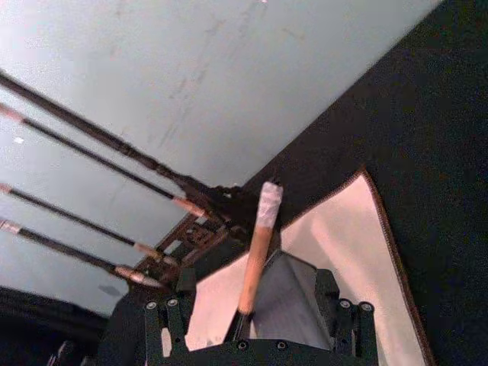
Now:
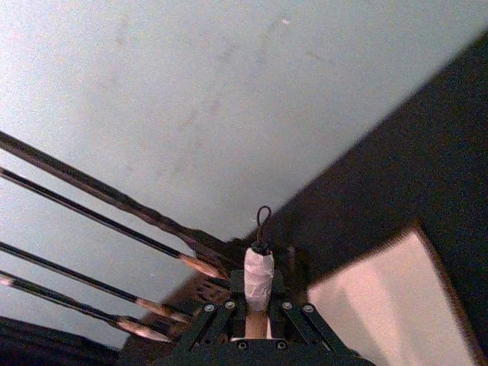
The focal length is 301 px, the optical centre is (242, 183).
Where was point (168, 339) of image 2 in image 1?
[160, 284]
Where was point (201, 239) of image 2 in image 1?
[191, 183]
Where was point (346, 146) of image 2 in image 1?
[317, 113]
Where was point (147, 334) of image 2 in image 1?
[142, 278]
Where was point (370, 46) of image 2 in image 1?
[336, 24]
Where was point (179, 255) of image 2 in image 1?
[173, 196]
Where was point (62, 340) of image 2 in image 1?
[53, 306]
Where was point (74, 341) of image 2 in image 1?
[64, 307]
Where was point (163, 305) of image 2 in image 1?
[157, 249]
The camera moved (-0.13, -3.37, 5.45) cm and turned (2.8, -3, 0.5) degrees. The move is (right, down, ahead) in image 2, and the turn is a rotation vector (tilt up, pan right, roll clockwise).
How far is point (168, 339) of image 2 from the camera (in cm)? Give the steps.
Match in image 1: (160, 284)
Lens distortion: small
Without the rotation = (160, 284) rotated by (-2.8, 3, -0.5) degrees = (176, 300)
Parallax in y = 300 - 339 = -39 px
Pixels from centre = 300 - 183 = 117 px
Depth = (focal length * move down - pixels from centre * move ahead) / parallax = (301 * (-3.37) - 117 * 5.45) / (-39) = (-1014.37 - 637.65) / (-39) = -1652.02 / (-39) = 42.4 cm
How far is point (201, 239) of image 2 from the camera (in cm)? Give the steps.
Match in image 1: (191, 183)
Lens distortion: small
Without the rotation = (191, 183) rotated by (-2.8, 3, -0.5) degrees = (207, 198)
Parallax in y = 198 - 239 = -41 px
Pixels from centre = 198 - 183 = 15 px
Depth = (focal length * move down - pixels from centre * move ahead) / parallax = (301 * (-3.37) - 15 * 5.45) / (-41) = (-1014.37 - 81.75) / (-41) = -1096.12 / (-41) = 26.7 cm
